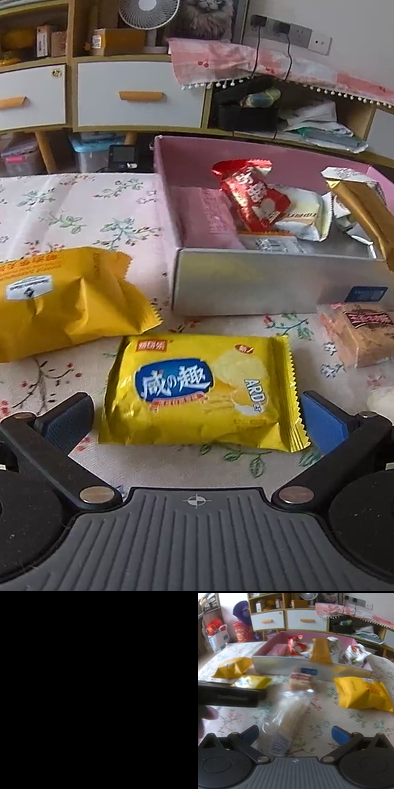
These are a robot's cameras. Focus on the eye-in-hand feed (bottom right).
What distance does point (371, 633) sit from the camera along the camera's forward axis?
0.750 m

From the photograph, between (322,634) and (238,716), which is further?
(322,634)

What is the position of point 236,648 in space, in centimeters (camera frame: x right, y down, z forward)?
(-25.1, -18.5, 40.6)

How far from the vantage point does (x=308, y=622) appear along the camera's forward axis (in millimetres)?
861

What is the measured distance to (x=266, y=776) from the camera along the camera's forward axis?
4.0cm

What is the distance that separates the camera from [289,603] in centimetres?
82.0

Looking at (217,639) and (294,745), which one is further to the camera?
(217,639)

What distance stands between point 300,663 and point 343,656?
0.382 ft

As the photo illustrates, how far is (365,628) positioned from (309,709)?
1.040 metres

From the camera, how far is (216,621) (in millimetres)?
1029

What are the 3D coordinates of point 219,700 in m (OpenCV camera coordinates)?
(-0.085, 0.008, 0.103)

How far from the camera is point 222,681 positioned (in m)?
0.254

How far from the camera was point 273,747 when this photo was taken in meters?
0.112

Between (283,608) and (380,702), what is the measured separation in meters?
1.059

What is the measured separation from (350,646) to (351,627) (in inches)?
31.23

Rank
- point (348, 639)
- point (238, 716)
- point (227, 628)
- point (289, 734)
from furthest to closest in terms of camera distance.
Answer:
point (227, 628)
point (348, 639)
point (238, 716)
point (289, 734)

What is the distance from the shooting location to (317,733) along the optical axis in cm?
14.7

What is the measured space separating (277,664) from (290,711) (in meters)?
0.114

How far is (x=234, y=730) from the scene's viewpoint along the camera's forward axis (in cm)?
15.6

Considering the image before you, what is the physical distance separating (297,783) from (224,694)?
113 mm

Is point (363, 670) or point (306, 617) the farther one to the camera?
point (306, 617)

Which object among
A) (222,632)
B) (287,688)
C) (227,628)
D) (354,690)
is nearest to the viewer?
(354,690)

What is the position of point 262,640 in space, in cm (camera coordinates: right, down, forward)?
(-40.5, -61.1, 122.0)
